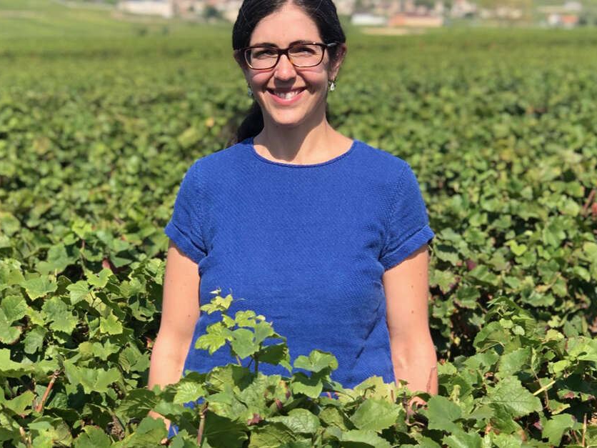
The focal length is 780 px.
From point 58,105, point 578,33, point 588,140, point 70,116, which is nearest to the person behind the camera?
point 588,140

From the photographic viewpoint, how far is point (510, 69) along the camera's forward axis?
20251mm

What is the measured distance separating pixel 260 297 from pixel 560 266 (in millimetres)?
2260

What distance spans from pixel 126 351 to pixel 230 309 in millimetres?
618

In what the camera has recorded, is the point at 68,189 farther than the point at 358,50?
No

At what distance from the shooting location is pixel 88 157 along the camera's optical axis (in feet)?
24.4

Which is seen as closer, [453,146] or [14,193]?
[14,193]

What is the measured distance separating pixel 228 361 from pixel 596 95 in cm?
1237

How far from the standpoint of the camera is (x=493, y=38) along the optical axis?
50409 mm

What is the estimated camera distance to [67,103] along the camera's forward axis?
12.3 metres

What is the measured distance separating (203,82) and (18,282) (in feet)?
49.3

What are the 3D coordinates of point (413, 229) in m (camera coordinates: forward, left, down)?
(2.12, -0.32, 0.01)

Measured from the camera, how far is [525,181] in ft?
17.4

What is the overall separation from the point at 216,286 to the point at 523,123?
7538 millimetres

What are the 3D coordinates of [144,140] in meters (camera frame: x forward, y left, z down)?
(7.90, 1.55, -0.84)

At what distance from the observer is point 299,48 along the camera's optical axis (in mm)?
2104

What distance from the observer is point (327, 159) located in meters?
2.16

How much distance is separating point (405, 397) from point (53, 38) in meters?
59.4

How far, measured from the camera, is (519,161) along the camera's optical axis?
6.31 metres

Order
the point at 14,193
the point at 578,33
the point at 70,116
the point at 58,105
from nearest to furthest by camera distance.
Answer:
the point at 14,193
the point at 70,116
the point at 58,105
the point at 578,33

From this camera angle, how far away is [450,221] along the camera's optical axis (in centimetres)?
432

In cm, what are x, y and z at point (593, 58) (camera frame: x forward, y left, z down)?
(2772, -1070, -599)
